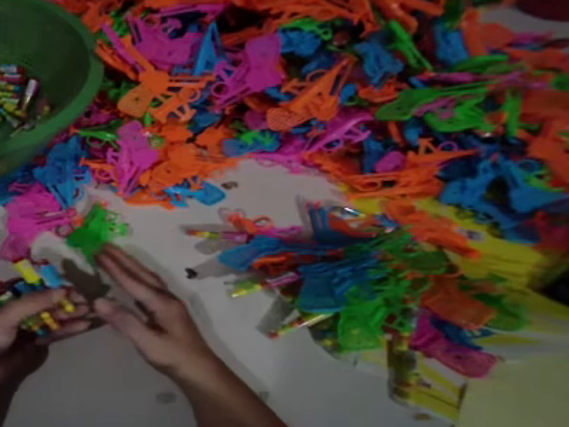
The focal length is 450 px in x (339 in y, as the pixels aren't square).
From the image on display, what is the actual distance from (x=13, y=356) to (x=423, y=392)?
12.75 inches

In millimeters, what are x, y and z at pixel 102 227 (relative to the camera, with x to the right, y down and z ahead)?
(-163, 15, 421)

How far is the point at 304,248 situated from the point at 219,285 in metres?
0.083

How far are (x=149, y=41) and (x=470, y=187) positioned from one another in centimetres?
36.1

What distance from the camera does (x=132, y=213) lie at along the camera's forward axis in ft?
1.486

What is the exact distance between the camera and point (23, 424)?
0.289m

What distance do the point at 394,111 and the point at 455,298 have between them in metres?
0.223

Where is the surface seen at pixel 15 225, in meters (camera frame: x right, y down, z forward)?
(-0.245, 0.011, 0.389)

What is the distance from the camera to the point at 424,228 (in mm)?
551

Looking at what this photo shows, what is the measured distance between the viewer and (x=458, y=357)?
0.461 m

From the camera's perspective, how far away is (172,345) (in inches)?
12.26

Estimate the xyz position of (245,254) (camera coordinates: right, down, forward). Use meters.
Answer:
(-0.032, 0.048, 0.433)

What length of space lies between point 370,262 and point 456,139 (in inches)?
9.12

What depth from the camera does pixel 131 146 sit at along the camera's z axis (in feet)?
1.439

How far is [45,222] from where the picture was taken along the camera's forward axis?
0.404 meters

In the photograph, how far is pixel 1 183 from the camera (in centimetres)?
41.6

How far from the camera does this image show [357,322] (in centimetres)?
44.0
